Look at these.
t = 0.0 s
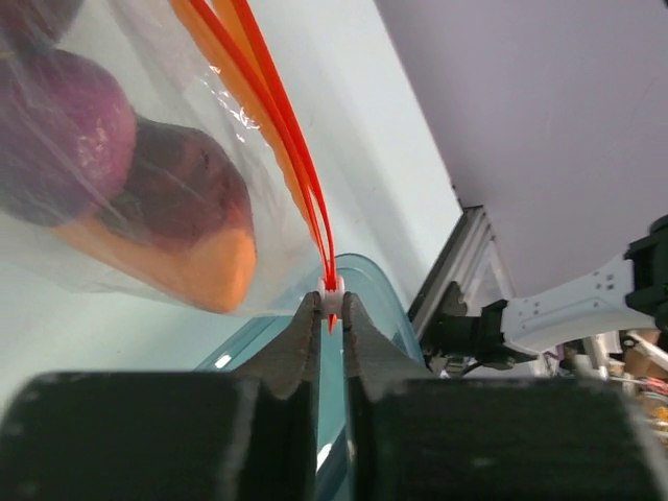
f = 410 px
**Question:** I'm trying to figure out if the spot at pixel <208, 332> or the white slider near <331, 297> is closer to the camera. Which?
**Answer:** The white slider near <331, 297>

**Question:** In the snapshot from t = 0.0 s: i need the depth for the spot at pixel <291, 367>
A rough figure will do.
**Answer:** Roughly 3 inches

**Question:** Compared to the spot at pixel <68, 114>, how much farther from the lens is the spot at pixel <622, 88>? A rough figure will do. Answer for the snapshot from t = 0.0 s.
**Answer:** Roughly 13 inches

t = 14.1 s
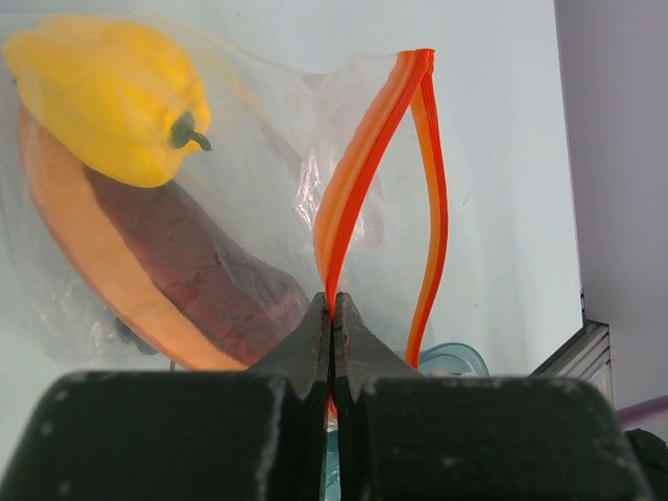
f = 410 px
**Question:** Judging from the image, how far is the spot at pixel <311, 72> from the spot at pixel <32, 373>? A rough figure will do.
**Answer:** Roughly 12 inches

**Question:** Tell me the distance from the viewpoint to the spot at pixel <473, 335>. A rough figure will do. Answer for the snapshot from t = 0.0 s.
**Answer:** Roughly 23 inches

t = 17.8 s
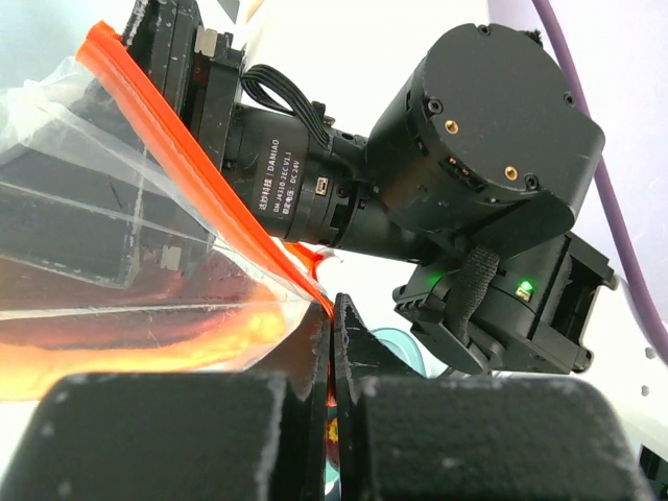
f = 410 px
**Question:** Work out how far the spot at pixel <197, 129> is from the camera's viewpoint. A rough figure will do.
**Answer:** Roughly 5 inches

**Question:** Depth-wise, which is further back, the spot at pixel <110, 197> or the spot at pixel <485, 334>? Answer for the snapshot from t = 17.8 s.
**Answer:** The spot at pixel <485, 334>

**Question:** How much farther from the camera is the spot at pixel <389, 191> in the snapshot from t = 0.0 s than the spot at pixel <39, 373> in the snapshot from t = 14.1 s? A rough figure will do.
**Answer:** 13 inches

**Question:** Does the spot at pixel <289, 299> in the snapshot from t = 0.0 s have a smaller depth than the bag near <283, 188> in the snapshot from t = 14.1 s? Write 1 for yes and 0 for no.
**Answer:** 0

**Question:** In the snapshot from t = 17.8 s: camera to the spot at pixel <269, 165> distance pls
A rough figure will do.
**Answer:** Roughly 6 inches

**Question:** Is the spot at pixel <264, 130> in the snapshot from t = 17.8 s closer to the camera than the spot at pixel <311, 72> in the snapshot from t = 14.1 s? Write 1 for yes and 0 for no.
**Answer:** 1

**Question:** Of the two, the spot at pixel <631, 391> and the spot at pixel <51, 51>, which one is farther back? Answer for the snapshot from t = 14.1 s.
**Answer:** The spot at pixel <631, 391>

